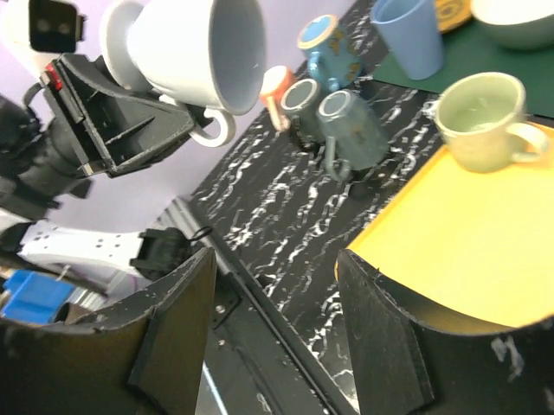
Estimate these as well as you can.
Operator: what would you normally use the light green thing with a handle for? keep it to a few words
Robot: drinking hot drinks
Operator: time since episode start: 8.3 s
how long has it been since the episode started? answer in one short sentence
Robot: it's been 8.3 seconds since the episode started.
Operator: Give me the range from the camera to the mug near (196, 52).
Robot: Depth: 0.204 m.
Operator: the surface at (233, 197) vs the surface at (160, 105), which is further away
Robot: It would be the surface at (233, 197).
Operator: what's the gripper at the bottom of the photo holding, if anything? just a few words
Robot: nothing, it's empty
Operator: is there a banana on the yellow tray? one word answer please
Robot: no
